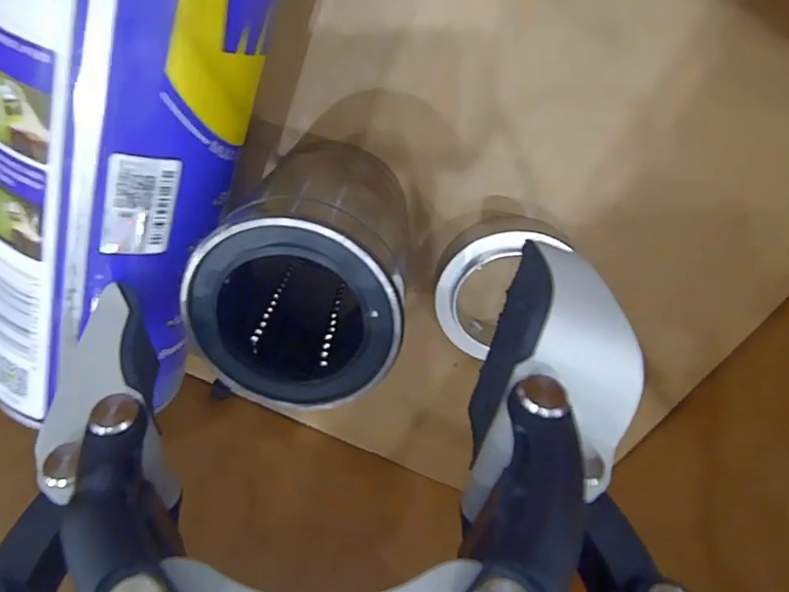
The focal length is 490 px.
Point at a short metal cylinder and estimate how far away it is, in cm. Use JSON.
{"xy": [292, 297], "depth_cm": 11.8}
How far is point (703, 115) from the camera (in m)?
0.13
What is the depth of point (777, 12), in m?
0.12
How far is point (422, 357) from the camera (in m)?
0.19
